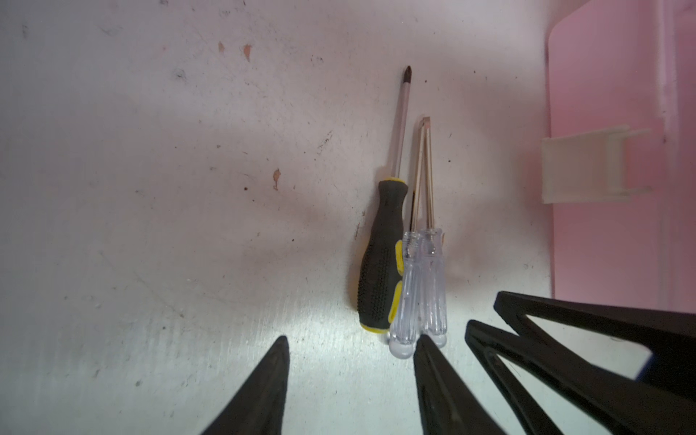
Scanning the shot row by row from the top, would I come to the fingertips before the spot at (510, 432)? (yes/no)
Yes.
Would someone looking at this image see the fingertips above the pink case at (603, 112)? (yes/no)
No.
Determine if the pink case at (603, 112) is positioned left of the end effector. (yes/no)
No.
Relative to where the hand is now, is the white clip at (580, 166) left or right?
Looks like right.
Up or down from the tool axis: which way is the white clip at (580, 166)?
It's up in the gripper's frame.
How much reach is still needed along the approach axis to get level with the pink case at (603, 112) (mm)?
Close to 130mm.
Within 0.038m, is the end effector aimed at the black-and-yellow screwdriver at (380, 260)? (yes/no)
Yes.
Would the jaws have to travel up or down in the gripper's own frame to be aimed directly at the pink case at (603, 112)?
It's up.
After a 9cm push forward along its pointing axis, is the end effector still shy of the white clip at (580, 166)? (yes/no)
Yes.
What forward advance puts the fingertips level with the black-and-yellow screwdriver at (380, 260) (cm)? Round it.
Approximately 5cm.
